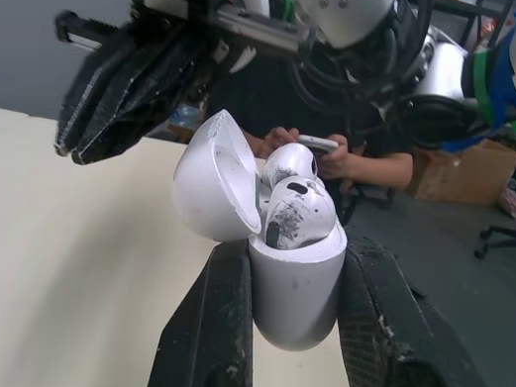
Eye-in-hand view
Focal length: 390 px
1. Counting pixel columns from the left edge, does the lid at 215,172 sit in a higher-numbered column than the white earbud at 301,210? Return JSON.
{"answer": "no"}
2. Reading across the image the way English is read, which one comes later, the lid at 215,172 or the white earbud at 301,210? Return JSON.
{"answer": "the white earbud"}
